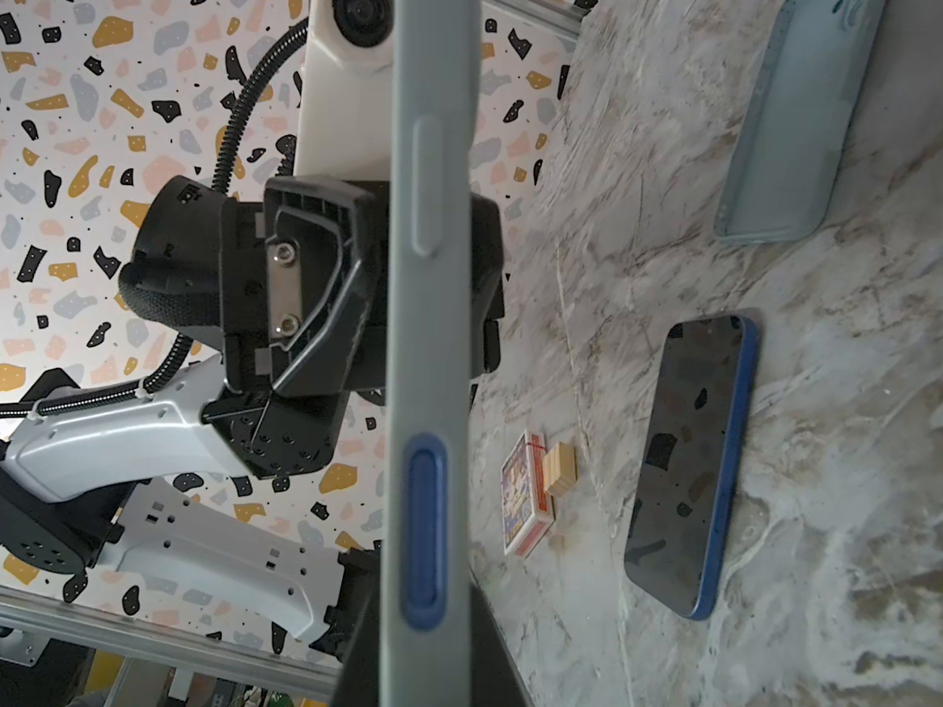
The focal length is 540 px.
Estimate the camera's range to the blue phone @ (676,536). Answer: 11 inches
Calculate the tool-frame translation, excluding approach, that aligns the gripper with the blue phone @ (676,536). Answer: right by 5 inches / down by 6 inches
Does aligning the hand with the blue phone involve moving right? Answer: yes
